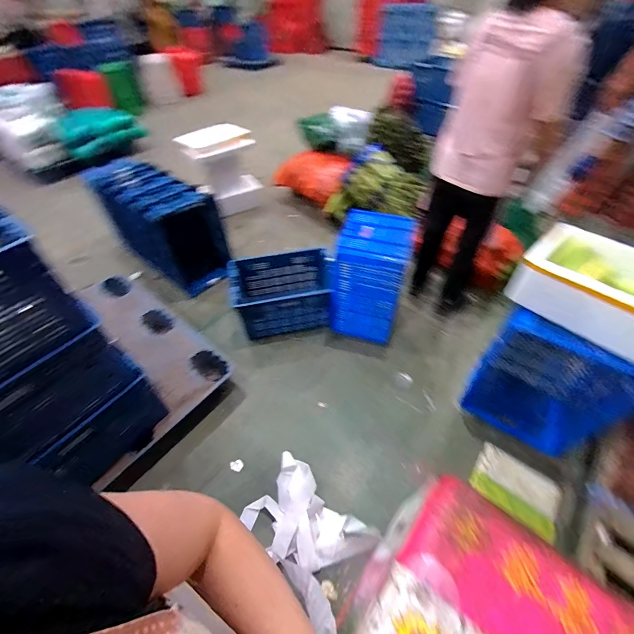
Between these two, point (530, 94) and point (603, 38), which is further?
point (603, 38)

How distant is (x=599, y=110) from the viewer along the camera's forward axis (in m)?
1.584

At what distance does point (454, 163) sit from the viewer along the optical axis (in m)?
1.370

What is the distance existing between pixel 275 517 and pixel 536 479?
1.078 metres

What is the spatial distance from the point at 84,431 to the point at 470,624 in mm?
1213

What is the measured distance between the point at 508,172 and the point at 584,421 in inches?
42.18

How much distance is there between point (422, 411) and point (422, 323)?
1.956ft

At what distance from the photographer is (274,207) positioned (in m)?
2.604

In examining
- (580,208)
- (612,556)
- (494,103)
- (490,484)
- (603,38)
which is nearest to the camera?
(612,556)

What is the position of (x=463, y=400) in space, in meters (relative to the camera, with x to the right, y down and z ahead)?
(0.725, 0.413, 1.506)

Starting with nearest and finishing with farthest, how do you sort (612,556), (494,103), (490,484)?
(612,556), (494,103), (490,484)

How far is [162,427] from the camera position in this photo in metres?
1.348

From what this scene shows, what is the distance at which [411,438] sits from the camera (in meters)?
1.428

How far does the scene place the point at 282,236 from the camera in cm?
266.3

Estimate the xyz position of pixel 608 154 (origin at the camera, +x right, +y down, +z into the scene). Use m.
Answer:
(1.576, -0.879, 1.651)

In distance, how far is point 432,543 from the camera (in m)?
0.457

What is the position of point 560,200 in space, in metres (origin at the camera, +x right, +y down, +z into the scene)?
(1.493, -0.716, 1.868)

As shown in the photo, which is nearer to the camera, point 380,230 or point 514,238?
point 380,230

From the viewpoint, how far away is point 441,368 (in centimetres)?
167.6

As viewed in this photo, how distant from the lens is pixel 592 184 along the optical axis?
70.26 inches

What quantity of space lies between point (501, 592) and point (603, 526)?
0.861 metres

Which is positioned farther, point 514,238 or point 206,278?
point 206,278

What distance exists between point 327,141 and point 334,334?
5.319 feet
